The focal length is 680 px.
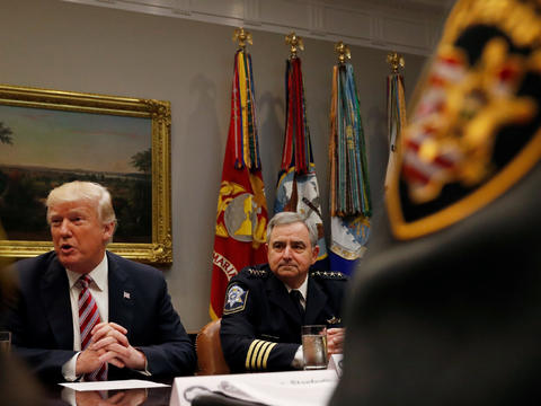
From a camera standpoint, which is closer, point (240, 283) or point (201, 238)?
point (240, 283)

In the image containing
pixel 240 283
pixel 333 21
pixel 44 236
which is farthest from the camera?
pixel 333 21

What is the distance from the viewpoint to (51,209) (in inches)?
128

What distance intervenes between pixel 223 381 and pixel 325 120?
5.06m

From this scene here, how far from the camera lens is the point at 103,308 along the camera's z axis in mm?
3178

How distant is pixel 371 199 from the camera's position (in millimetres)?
6394

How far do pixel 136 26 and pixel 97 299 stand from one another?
3.32 meters

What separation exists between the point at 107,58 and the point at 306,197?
2054mm

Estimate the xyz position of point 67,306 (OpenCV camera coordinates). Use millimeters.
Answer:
(-916, 464, 3024)

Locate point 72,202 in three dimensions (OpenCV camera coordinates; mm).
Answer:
(-964, -3, 3275)

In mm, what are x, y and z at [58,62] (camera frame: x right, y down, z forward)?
(-1741, -1150, 5505)

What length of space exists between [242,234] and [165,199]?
73 cm

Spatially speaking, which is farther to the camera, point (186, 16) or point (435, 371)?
point (186, 16)

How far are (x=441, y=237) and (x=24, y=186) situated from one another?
5.18m

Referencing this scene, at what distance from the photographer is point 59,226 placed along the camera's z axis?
10.7 feet

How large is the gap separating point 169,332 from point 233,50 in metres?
3.55

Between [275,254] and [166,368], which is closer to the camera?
[166,368]

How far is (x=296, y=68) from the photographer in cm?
596

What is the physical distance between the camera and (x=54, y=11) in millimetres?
5546

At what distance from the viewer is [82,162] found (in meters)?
5.48

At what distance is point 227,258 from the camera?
221 inches

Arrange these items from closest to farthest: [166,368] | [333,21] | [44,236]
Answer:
[166,368]
[44,236]
[333,21]

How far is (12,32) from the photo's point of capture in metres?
5.36
